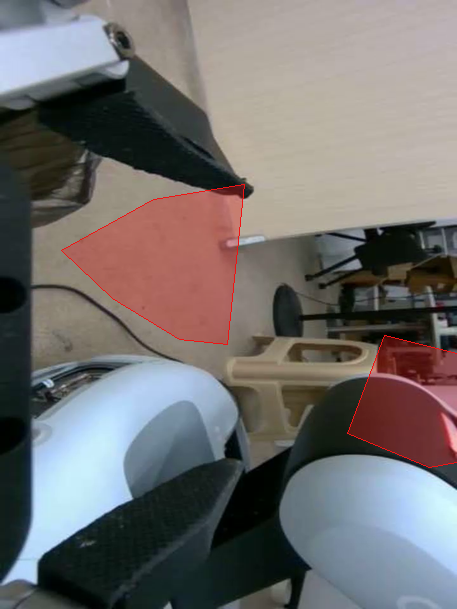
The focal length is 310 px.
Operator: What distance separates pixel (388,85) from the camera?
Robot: Around 1044mm
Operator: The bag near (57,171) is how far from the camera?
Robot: Around 318mm
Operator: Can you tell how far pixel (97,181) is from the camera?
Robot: Around 727mm
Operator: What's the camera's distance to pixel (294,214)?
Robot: Around 1222mm
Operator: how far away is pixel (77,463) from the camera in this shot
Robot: Around 332mm
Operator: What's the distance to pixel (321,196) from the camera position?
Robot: Around 1182mm
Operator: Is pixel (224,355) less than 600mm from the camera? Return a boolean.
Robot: False
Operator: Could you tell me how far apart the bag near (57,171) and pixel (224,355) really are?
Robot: Around 913mm
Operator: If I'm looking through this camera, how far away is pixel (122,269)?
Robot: Around 765mm
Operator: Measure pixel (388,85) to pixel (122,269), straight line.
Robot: Around 946mm
